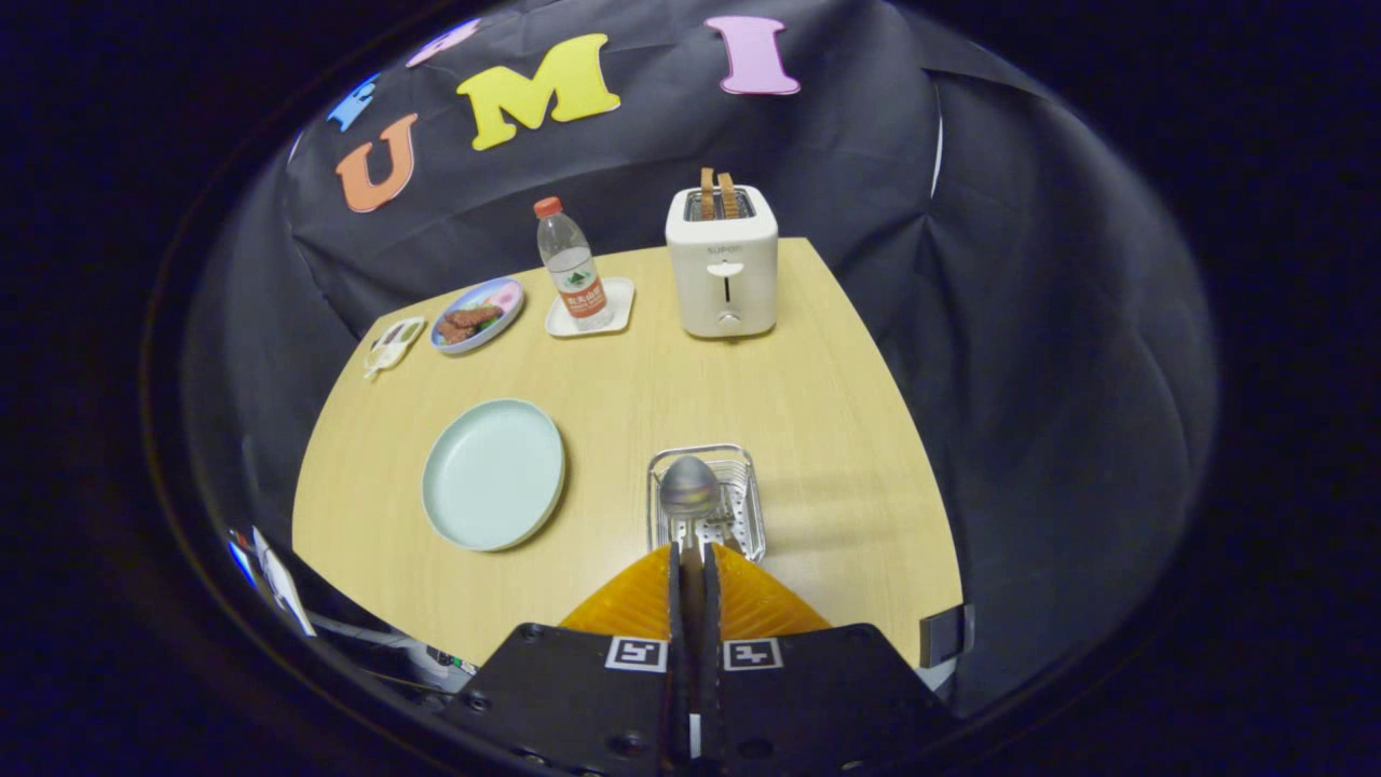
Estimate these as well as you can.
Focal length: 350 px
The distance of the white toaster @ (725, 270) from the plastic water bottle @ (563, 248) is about 8 in.
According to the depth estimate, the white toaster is 13 in from the camera.
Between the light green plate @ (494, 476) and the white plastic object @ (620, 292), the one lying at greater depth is the white plastic object.
